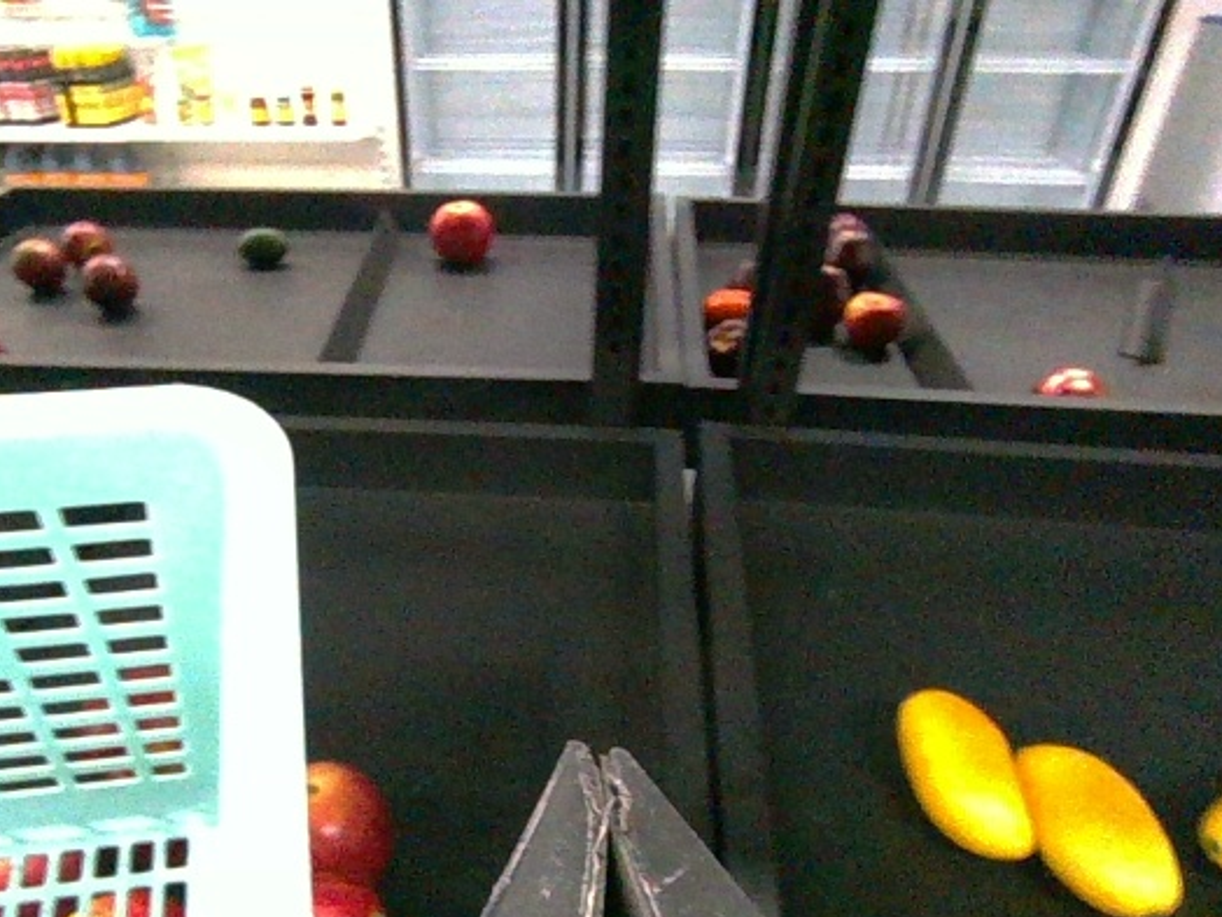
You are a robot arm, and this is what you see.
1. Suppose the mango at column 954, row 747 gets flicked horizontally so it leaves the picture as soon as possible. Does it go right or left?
right
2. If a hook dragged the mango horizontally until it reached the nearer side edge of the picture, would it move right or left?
right
